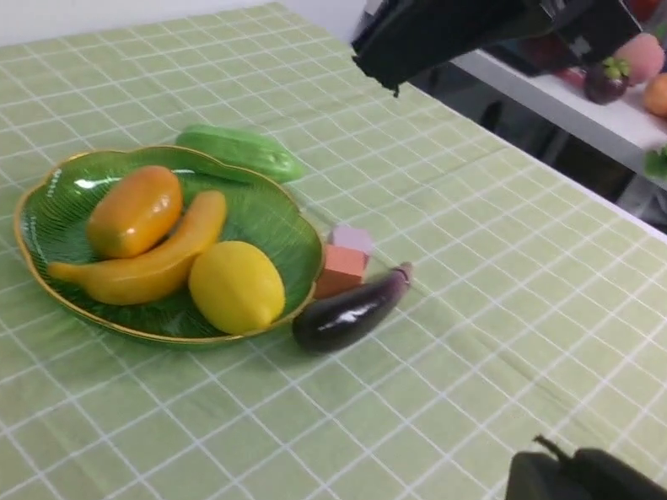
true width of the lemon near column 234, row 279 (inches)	2.5
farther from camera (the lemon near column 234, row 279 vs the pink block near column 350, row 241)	pink block
